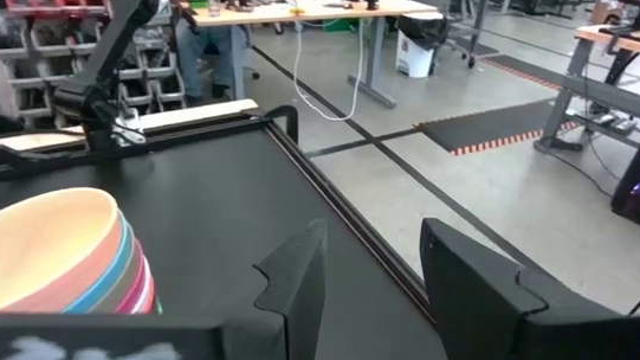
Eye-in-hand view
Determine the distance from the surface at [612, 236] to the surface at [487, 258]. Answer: 230.8 cm.
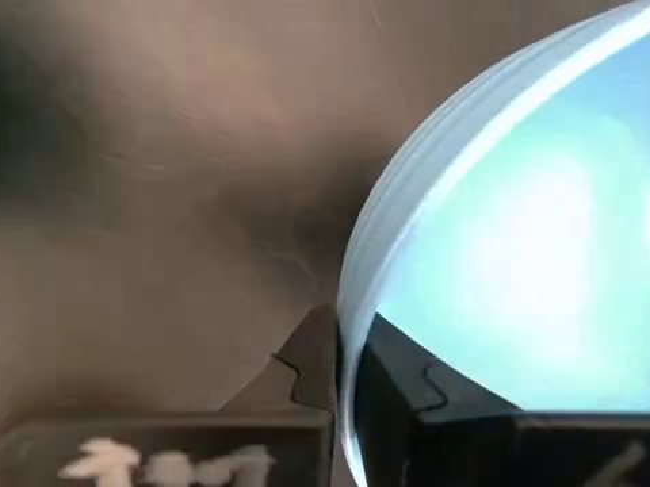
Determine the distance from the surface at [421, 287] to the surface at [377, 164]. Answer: 11.0 cm.
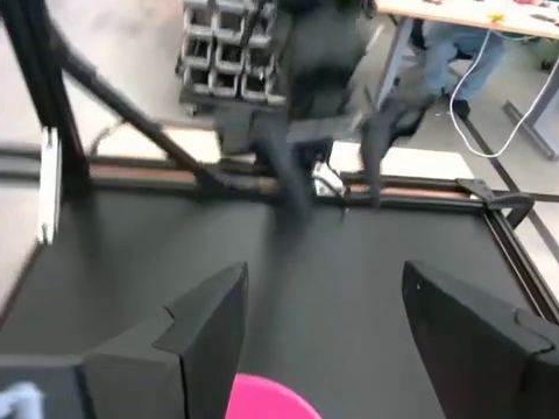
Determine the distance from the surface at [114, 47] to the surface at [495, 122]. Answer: 277.6 cm.
